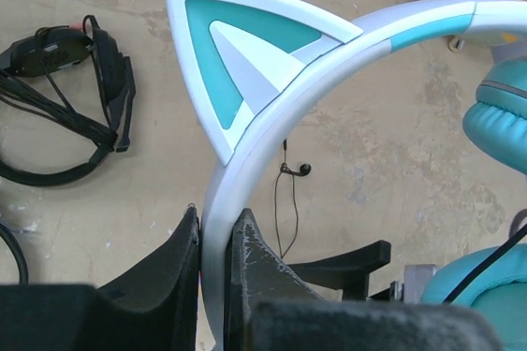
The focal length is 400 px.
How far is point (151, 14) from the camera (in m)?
0.541
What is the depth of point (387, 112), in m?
0.633
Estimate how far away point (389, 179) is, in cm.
60.7
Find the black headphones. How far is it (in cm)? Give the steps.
Position in the image: (60, 46)
Edges: (12, 45), (92, 170)
Size in pixels = sqrt((92 - 12)^2 + (170 - 45)^2) = 148 px
Actual size: about 15.6 cm
Distance = focal length * actual size / size in pixels = 400 * 15.6 / 148 = 42.2 cm
